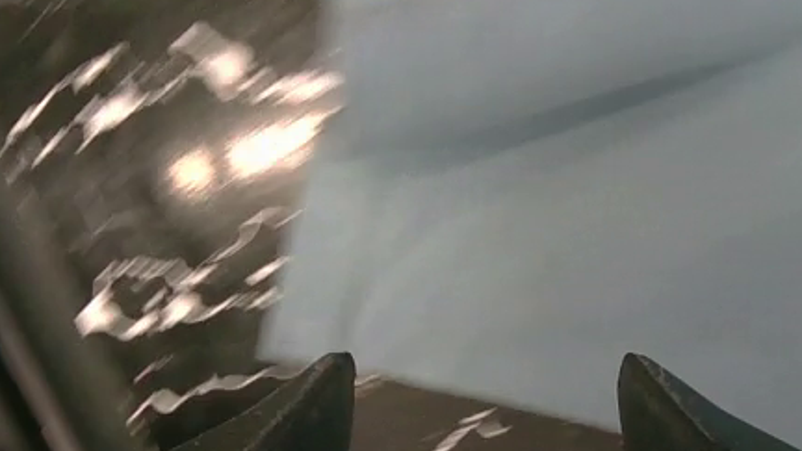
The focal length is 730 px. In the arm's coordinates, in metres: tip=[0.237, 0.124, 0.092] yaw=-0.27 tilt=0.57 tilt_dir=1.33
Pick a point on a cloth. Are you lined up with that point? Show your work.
Cloth: at (713, 101)
Where the gripper would land: (490, 259)
Gap right in the image ≈ 0.066 m
Gap up in the image ≈ 0.049 m
Image right, in the arm's axes = (cos(yaw), sin(yaw)) = (cos(-0.27), sin(-0.27)) = (0.964, -0.267)
Image up, in the arm's axes = (-sin(yaw), cos(yaw)) = (0.267, 0.964)
Move = gap right × image right + gap up × image up = 0.066 × (0.964, -0.267) + 0.049 × (0.267, 0.964) = (0.077, 0.030) m
New position = tip + move = (0.237, 0.124) + (0.077, 0.030) = (0.314, 0.154) m
Distance to move = √(0.077² + 0.030²) = 0.083 m
Lined up (within 0.02 m)? 0.083 ≥ 0.02, so no
